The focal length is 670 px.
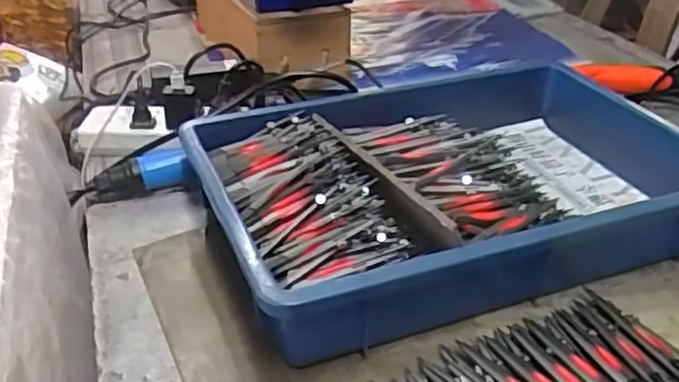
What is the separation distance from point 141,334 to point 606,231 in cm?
35.6

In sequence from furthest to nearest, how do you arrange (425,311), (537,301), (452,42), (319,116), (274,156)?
(452,42) > (319,116) > (274,156) > (537,301) > (425,311)

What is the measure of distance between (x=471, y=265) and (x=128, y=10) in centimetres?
94.7

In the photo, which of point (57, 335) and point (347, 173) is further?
point (347, 173)

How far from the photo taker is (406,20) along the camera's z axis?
1.161 meters

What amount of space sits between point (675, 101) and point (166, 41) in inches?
30.34

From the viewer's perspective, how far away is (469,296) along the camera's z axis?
493mm

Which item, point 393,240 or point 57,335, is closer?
point 57,335

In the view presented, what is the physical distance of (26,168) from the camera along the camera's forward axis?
21.41 inches

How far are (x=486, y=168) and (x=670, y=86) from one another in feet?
1.341

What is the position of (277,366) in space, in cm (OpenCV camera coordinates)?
(-4.4, 12.5, 47.2)

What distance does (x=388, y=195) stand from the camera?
545 millimetres

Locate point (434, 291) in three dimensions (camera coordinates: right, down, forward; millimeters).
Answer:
(66, 70, 464)

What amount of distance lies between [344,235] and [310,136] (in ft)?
0.359

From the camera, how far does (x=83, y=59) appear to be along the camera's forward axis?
1.083m

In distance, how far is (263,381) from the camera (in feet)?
1.513

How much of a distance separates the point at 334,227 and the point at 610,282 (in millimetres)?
232

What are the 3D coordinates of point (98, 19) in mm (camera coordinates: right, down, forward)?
(-411, -292, 1165)

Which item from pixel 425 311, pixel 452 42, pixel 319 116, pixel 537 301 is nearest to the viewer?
pixel 425 311

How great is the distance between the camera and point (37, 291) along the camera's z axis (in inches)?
17.99

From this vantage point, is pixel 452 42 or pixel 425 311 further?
pixel 452 42

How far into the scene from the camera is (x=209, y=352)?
477 millimetres

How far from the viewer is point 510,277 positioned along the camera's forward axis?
49.8cm
